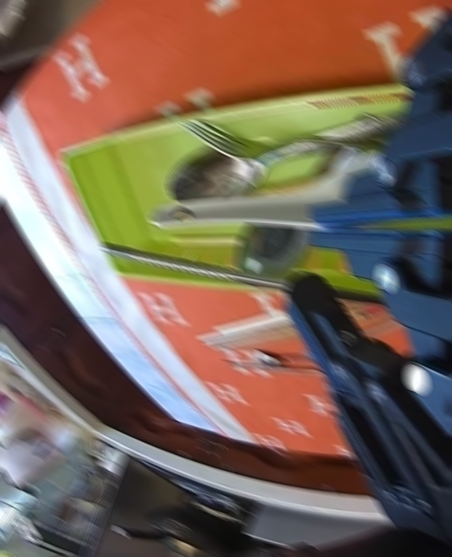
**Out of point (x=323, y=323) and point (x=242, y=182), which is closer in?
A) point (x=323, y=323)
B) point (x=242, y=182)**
A

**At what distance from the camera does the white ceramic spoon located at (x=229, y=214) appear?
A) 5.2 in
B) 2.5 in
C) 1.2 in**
A

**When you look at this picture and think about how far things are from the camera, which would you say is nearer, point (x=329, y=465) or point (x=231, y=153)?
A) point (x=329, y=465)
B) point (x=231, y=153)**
B

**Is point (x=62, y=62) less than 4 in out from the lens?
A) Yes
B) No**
B

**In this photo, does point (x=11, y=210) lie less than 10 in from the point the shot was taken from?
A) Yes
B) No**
B

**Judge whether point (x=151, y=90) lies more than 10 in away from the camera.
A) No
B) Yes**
A

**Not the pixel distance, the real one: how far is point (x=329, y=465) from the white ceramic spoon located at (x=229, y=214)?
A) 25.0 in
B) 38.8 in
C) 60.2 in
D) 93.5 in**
A

